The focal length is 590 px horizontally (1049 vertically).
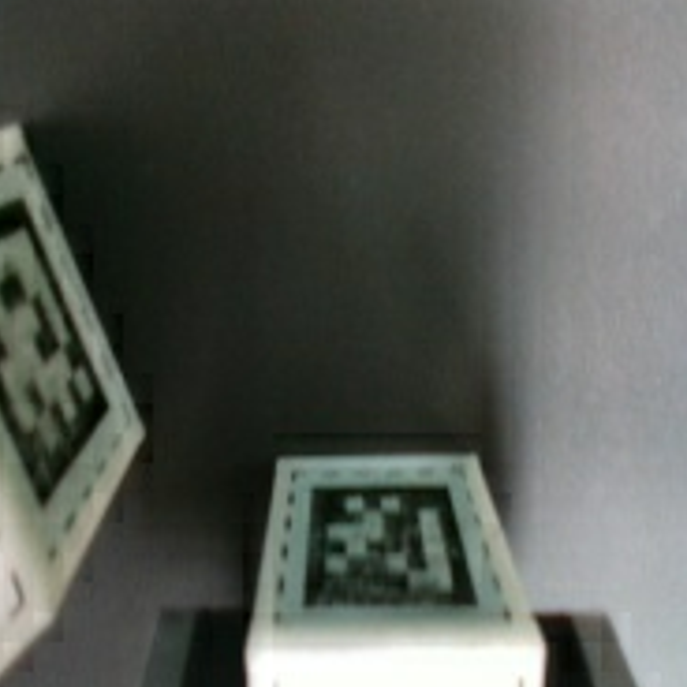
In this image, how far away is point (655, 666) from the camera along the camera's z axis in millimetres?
92

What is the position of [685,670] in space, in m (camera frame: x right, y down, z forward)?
(0.053, 0.029, 0.093)

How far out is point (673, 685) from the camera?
9.3cm

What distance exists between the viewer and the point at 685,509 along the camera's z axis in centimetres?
8.8

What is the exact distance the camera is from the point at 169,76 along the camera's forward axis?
0.078 metres

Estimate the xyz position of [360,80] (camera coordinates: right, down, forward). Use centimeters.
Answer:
(0.2, -2.0, 7.9)

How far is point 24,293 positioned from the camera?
0.225ft

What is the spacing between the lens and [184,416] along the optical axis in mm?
85

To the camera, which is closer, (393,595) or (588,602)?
(393,595)

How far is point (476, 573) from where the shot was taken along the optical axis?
0.216 ft

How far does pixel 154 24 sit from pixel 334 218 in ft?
0.090

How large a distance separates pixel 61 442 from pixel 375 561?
0.037 m

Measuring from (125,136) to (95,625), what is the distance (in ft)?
0.138

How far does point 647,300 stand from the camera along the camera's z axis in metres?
0.084

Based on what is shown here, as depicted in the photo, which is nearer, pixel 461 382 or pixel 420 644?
pixel 420 644

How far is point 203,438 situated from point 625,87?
64 millimetres

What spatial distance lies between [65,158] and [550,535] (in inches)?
2.98

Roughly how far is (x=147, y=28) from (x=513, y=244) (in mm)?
52

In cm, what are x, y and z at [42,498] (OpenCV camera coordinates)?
(-3.2, 0.9, 6.3)

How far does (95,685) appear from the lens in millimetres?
92
